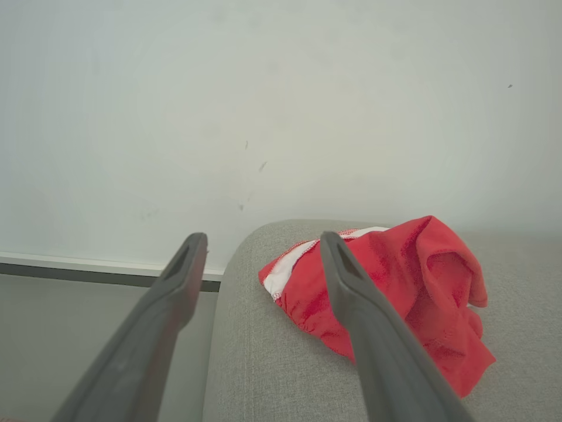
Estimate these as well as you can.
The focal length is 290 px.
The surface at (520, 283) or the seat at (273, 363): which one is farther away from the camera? The surface at (520, 283)
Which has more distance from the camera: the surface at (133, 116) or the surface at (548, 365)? The surface at (133, 116)
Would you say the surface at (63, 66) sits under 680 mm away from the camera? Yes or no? Yes
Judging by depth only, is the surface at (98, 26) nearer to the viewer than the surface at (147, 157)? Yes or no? Yes
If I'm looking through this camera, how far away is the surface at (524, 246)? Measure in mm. 396 mm
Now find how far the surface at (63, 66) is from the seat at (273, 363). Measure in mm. 525 mm
